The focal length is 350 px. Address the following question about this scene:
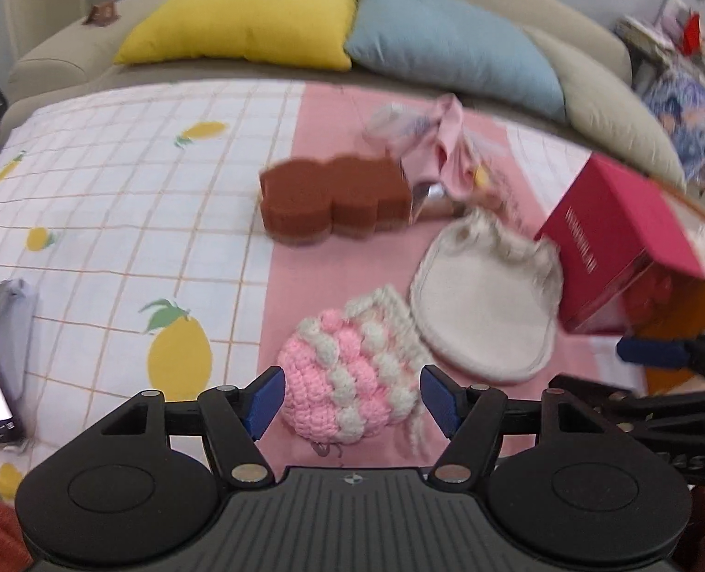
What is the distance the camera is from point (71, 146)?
0.310m

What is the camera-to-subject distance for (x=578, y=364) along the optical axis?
25.1 centimetres

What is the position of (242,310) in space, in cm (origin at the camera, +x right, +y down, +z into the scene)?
(-7.7, 1.7, 23.3)

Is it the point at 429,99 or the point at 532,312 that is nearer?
the point at 532,312

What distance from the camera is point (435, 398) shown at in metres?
0.122

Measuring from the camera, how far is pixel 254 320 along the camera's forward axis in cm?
23.1

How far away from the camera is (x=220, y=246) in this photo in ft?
0.854

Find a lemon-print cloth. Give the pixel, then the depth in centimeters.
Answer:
[119, 203], 26.9 centimeters

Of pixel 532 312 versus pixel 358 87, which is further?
pixel 358 87

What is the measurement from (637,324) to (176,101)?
0.610m

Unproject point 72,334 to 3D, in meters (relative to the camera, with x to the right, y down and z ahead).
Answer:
(-0.211, 0.036, 0.196)

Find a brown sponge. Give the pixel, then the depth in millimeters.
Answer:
[333, 197], 254 millimeters

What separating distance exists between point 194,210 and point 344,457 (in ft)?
0.765

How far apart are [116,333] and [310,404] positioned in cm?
15.3

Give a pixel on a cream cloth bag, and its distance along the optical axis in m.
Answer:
(485, 305), 0.267 m

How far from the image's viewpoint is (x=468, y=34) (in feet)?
1.498

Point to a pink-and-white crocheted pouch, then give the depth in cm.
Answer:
[347, 379], 18.3 cm

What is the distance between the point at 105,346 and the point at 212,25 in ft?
1.648

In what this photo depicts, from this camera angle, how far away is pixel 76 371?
18.3 cm

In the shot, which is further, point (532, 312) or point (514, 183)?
point (514, 183)

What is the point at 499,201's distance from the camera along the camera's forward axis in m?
0.310
